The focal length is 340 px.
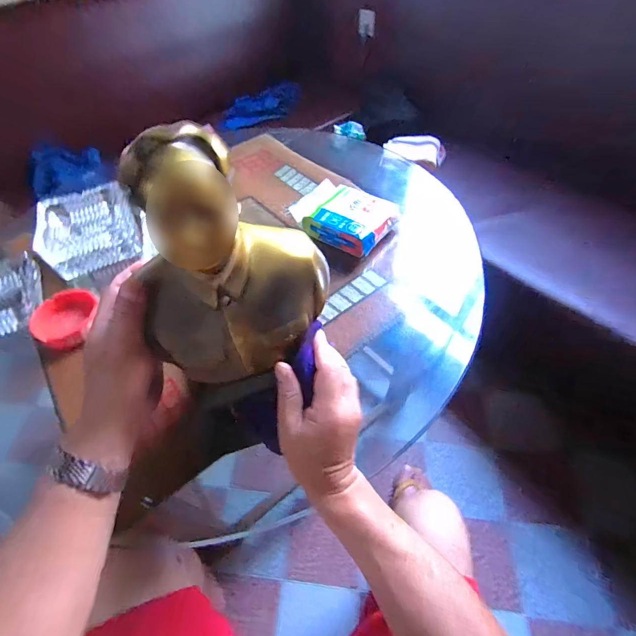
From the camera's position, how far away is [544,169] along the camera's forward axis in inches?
41.00

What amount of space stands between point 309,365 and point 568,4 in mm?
1252

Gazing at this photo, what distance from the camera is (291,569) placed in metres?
0.819

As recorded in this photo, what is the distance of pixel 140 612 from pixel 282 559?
47.5 cm

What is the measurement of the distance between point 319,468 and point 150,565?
38.8cm

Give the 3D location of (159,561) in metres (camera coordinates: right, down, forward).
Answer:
(-0.243, 0.372, 0.493)

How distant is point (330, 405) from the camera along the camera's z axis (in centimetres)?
29.8

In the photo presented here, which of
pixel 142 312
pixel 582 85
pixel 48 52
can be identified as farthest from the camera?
pixel 48 52

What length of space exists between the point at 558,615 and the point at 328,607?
1.653 feet

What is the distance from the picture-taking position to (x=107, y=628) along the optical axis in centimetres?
40.5

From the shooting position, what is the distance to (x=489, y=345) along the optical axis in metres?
1.040

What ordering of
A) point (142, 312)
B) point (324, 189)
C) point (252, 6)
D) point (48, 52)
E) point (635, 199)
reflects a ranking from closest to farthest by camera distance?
point (142, 312) → point (324, 189) → point (635, 199) → point (48, 52) → point (252, 6)

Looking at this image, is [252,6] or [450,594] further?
[252,6]

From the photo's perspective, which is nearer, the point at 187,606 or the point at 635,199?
the point at 187,606

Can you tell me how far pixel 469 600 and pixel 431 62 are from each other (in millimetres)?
1564

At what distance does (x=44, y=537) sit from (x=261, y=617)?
0.734 metres

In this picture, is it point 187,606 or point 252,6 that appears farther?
point 252,6

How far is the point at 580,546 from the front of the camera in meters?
0.749

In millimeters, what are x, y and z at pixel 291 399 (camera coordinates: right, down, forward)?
(-26, 78, 316)

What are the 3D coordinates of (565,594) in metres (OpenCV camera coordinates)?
(0.567, 0.637, 0.779)

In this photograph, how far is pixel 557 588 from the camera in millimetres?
757

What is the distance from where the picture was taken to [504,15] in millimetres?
1063

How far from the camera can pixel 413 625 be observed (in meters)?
0.281
